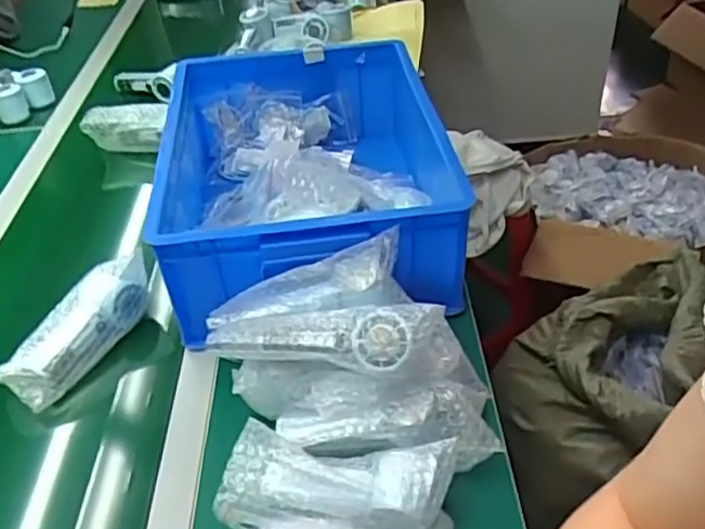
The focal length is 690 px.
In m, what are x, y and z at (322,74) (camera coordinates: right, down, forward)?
(-0.046, -0.291, 1.060)

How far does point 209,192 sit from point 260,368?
0.420 m

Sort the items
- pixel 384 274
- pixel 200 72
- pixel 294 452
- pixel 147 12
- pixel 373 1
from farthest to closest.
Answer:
pixel 147 12
pixel 373 1
pixel 200 72
pixel 384 274
pixel 294 452

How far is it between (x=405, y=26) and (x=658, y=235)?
0.696m

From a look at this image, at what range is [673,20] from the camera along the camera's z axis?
7.685ft

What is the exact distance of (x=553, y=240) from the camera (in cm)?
144.8

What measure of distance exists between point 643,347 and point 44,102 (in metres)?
1.137

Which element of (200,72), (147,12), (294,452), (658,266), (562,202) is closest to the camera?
(294,452)

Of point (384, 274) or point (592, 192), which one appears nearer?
point (384, 274)

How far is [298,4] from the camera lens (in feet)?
4.719

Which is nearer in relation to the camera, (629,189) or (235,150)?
(235,150)

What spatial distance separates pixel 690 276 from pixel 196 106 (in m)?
0.847

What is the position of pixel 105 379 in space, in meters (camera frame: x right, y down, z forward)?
(-0.295, 0.138, 0.837)

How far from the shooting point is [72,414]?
807 mm

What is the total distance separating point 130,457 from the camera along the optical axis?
69.6 cm

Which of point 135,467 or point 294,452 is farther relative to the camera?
point 135,467

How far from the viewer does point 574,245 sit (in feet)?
4.724

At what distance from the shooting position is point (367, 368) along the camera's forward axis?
634 millimetres

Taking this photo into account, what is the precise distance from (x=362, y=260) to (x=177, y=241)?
188 millimetres

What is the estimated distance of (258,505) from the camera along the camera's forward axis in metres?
0.589

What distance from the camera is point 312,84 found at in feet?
3.539

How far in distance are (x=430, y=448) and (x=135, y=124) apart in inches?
30.58

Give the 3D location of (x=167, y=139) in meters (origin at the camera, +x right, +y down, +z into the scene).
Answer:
(-0.219, -0.148, 0.825)
